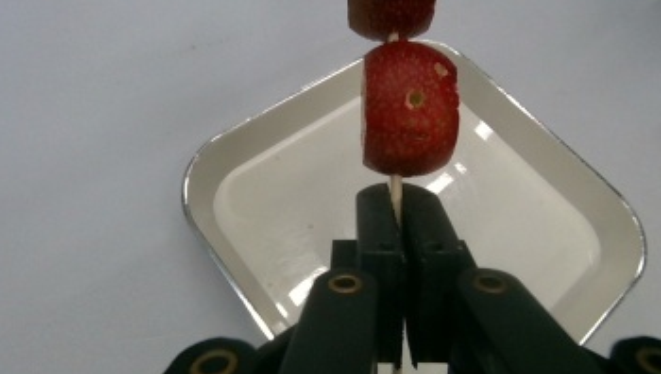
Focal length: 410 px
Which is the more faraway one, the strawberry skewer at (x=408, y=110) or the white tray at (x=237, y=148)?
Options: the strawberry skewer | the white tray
the white tray
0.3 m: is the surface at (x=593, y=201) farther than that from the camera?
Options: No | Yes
No
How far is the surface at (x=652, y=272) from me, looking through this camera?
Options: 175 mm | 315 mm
175 mm
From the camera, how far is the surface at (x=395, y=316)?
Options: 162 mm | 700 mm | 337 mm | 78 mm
78 mm
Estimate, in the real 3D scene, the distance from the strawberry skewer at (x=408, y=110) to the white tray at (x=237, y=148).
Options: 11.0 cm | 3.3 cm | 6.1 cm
11.0 cm
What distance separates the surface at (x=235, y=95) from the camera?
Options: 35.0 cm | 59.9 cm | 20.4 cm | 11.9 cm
20.4 cm
